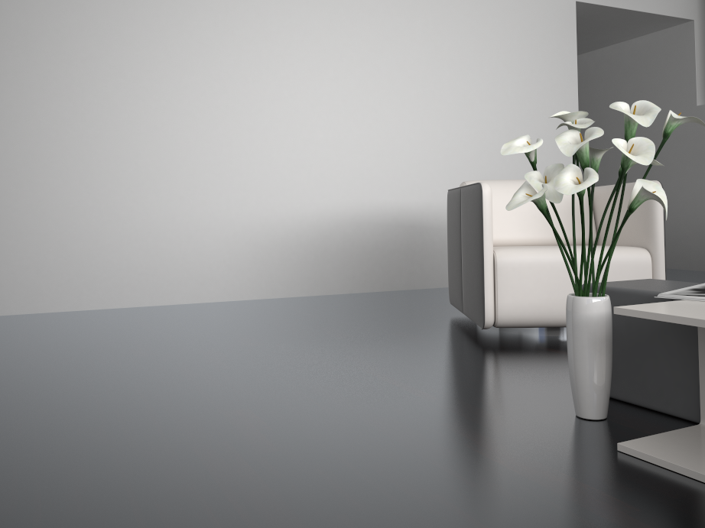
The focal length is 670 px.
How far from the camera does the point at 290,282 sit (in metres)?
4.42

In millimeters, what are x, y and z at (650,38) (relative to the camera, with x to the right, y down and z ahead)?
(2885, -2178, 6379)

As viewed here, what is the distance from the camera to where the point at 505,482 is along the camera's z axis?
4.51 ft

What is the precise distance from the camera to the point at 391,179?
15.4 feet

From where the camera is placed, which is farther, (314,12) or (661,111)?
(661,111)

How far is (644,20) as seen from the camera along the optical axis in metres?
5.92

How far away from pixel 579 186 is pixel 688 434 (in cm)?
63

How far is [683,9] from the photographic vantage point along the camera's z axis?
5.88 m

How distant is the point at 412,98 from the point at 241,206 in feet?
4.87

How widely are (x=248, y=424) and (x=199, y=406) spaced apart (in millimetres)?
234

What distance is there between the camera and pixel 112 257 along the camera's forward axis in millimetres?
3925

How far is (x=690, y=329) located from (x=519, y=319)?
110 cm

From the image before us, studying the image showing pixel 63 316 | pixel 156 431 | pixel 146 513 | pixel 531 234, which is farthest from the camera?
pixel 63 316

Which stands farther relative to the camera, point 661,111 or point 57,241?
point 661,111

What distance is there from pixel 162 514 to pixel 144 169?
3.05 m

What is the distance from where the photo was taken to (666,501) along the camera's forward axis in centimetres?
128

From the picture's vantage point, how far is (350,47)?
450 cm

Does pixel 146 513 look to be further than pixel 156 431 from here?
No

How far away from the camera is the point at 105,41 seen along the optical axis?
382 cm

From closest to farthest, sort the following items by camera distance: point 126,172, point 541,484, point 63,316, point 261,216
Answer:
point 541,484 < point 63,316 < point 126,172 < point 261,216

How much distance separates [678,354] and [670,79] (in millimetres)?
5332

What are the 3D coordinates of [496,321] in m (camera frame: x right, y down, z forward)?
(0.59, 0.23, 2.82)

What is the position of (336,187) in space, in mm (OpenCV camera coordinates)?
(-106, -516, 4516)
